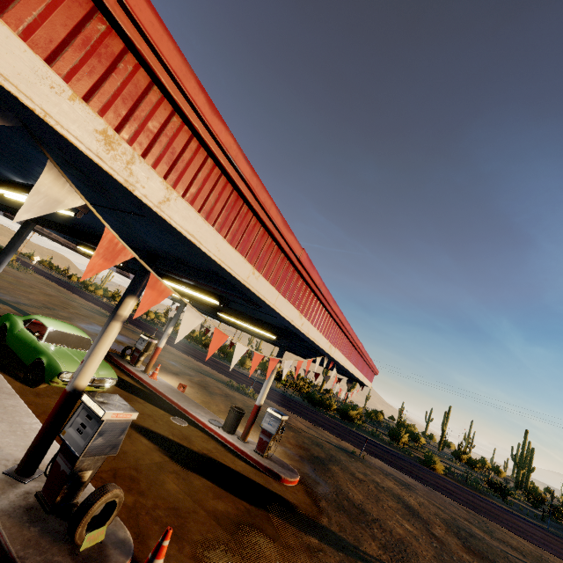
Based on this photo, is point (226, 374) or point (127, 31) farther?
point (226, 374)

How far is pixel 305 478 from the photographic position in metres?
10.5

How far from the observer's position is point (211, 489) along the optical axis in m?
6.93

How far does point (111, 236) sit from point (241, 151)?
44.5 inches

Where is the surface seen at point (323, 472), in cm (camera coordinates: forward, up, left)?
(1169, -794, -173)

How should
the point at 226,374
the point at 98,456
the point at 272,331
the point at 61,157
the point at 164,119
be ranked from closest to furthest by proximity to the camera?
the point at 164,119
the point at 61,157
the point at 98,456
the point at 272,331
the point at 226,374

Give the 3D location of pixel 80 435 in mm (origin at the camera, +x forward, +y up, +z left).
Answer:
(4309, -2350, 3077)

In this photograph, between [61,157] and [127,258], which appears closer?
[127,258]

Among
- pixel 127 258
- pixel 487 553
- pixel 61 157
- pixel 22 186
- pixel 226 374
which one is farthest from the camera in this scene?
pixel 226 374

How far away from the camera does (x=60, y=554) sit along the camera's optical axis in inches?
140

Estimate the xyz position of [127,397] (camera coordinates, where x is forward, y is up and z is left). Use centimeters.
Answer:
(1031, -424, 566)

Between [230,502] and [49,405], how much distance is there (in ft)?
17.4

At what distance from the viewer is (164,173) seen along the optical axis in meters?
1.80

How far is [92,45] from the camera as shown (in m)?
1.34

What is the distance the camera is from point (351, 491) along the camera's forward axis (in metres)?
10.9

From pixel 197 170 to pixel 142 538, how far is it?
5.90 m

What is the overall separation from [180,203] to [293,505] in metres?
9.33

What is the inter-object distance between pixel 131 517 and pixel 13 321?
8.28 meters

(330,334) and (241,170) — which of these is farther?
(330,334)

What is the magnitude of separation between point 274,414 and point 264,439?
2.99 feet

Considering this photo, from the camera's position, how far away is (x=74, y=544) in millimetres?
3775

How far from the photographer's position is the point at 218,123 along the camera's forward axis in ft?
6.31

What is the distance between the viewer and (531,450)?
121 feet
